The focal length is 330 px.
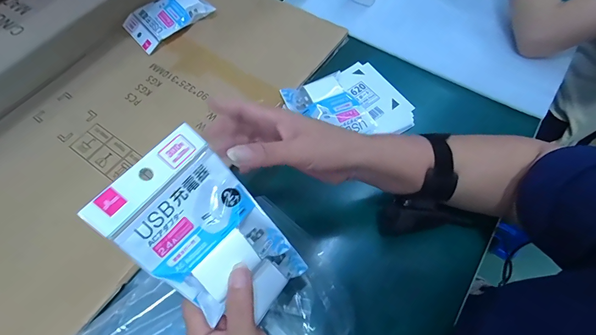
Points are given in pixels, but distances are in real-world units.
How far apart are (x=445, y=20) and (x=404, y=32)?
0.077m

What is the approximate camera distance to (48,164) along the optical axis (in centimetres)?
42.2

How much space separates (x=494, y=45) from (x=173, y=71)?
502 mm

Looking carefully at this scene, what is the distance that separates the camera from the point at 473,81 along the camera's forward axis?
1.591ft

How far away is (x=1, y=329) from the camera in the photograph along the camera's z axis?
32.6cm

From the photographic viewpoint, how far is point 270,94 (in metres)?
0.476

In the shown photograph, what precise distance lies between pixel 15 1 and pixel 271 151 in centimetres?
63.7

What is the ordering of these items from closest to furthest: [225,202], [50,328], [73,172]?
1. [225,202]
2. [50,328]
3. [73,172]

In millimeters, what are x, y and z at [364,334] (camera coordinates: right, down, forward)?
(65, 164, 325)

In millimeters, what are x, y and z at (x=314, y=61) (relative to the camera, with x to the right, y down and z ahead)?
(27, -179, 555)

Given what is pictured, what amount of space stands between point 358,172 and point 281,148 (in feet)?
0.266

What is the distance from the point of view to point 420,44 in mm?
559

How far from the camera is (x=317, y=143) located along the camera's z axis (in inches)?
11.33

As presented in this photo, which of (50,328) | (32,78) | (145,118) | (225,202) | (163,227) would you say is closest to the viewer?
(163,227)

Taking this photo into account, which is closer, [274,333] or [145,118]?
[274,333]

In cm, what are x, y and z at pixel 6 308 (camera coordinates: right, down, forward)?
(-29.0, 14.1, 33.4)

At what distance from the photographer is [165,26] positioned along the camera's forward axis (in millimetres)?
527

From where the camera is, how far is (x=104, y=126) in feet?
1.505

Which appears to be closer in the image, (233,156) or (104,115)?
(233,156)

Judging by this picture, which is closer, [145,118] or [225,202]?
[225,202]

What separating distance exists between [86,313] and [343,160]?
32.7 centimetres

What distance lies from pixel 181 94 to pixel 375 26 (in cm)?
34.6

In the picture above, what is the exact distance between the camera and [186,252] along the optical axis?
253mm
